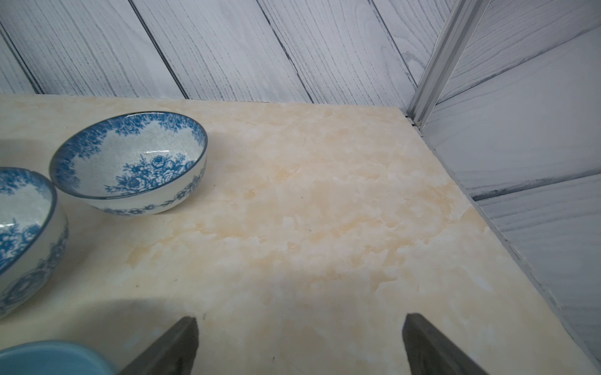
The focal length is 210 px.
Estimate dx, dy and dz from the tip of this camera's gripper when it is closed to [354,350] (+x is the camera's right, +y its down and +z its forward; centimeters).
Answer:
(3.9, 5.0, 5.2)

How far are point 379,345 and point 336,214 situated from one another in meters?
0.108

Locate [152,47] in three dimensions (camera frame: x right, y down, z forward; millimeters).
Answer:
(-227, -216, 330)

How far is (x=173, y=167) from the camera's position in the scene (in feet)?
0.773

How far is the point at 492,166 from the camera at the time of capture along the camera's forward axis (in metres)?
0.292

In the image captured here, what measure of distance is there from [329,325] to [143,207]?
167 mm

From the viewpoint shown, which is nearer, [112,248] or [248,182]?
[112,248]

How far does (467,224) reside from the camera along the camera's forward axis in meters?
0.225

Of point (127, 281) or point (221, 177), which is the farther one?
point (221, 177)

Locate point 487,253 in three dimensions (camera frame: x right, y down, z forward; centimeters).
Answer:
(18.5, 5.3, 20.5)

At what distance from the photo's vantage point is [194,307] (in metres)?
0.155

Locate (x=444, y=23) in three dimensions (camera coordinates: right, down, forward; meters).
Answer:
(0.237, -0.259, 0.340)

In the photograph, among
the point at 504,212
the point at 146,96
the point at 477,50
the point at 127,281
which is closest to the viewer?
the point at 127,281

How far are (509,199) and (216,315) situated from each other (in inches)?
13.49

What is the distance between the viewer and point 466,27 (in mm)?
318

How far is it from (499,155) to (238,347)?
1.277 feet

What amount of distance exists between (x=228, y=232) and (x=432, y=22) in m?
0.428

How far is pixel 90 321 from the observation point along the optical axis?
0.144m

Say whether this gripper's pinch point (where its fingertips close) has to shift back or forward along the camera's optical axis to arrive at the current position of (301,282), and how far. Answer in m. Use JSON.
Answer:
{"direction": "forward", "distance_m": 0.077}

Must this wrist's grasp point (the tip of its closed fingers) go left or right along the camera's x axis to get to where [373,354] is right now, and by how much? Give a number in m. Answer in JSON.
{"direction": "right", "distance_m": 0.052}

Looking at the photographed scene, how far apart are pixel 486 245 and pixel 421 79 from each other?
31.1cm

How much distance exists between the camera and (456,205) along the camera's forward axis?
0.790ft

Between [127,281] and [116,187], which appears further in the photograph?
[116,187]

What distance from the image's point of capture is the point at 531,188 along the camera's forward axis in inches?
10.46

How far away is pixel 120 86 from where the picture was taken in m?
0.354

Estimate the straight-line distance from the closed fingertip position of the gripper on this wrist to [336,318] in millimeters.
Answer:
78

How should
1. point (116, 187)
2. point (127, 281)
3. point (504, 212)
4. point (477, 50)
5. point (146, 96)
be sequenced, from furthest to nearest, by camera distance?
point (146, 96) > point (477, 50) > point (504, 212) > point (116, 187) > point (127, 281)
